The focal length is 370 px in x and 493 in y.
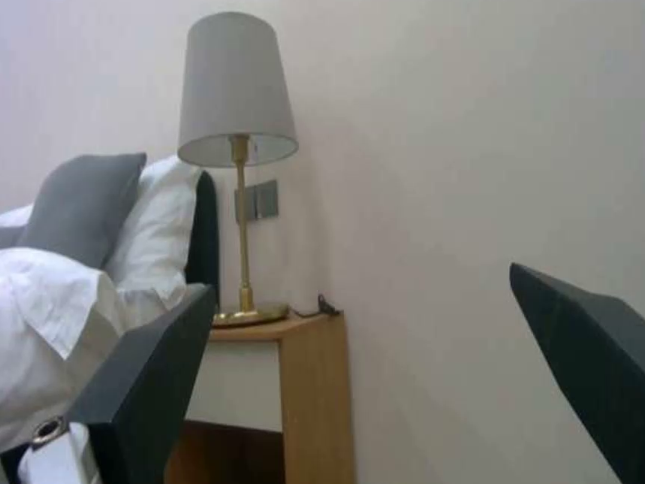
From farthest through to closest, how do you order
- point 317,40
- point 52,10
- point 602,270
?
point 52,10 > point 317,40 > point 602,270

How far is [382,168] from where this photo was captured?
1.040 m

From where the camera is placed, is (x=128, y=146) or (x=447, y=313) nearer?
(x=447, y=313)

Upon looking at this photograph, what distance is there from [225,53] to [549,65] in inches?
30.39

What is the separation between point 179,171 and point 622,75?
122.1 centimetres

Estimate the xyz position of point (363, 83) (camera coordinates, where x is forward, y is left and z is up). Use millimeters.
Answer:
(1067, -120, 343)

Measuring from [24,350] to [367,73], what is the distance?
37.03 inches

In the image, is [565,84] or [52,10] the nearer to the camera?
[565,84]

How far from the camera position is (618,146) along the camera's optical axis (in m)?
0.775

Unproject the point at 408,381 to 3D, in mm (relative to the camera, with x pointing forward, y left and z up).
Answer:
(995, -233, -284)

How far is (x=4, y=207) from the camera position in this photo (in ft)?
6.711

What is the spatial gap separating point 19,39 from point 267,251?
173.7cm

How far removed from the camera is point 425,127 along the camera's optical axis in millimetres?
981

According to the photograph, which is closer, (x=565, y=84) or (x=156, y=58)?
(x=565, y=84)

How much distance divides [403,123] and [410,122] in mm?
19

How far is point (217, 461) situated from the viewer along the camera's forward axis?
1.094 metres

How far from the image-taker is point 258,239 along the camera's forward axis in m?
1.240

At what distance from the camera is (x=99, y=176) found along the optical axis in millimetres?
1129

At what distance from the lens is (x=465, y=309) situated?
927mm

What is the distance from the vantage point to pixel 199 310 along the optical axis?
0.122 meters

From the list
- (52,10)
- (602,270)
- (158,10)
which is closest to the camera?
(602,270)

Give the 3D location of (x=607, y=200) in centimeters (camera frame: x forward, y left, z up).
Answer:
(78.4, -62.8, 6.9)

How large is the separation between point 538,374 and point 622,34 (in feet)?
1.949
